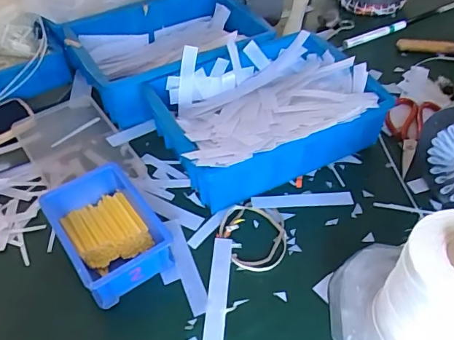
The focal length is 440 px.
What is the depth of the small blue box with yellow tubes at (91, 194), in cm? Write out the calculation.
Edges: (73, 179), (143, 283)
Physical span ≈ 14.0 cm
Apparent span = √((143 - 73)² + (283 - 179)²) = 125 px
Distance from the camera = focal length · physical span / apparent span = 440 · 14.0 / 125 = 49.3 cm
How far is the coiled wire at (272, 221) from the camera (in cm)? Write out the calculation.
Edges: (216, 237), (287, 237)
Physical span ≈ 8.3 cm
Apparent span = 287 - 216 = 71 px
Distance from the camera = focal length · physical span / apparent span = 440 · 8.3 / 71 = 51.4 cm
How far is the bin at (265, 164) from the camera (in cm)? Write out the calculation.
Edges: (178, 160), (375, 79)
Physical span ≈ 28.3 cm
Apparent span = √((375 - 178)² + (160 - 79)²) = 213 px
Distance from the camera = focal length · physical span / apparent span = 440 · 28.3 / 213 = 58.5 cm
